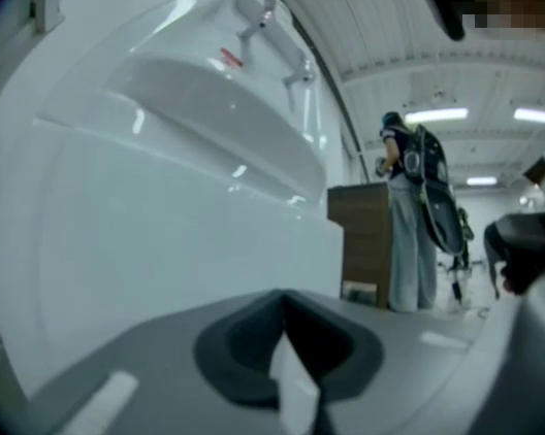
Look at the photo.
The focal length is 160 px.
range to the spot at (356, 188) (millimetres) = 828
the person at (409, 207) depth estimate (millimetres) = 790
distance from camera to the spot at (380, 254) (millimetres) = 698
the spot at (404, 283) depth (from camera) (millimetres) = 711
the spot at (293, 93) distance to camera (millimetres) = 242
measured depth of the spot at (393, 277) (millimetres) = 761
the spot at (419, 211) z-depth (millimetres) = 771
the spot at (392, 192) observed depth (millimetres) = 889
